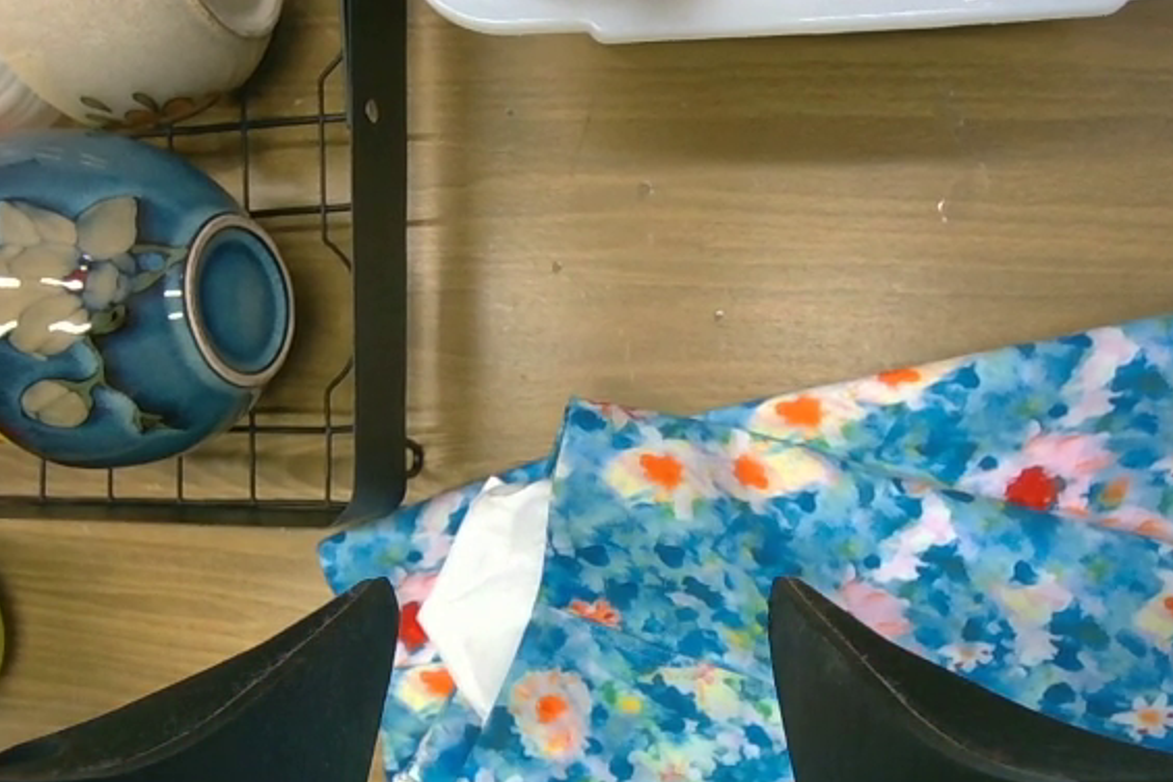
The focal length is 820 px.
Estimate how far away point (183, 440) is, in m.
0.293
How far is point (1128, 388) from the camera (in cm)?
29.2
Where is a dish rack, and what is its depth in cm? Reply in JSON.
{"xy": [235, 480], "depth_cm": 37.8}
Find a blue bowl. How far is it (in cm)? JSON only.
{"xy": [119, 303], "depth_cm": 25.4}
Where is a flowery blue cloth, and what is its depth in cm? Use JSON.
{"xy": [1024, 511], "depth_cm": 30.9}
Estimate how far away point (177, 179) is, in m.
0.276
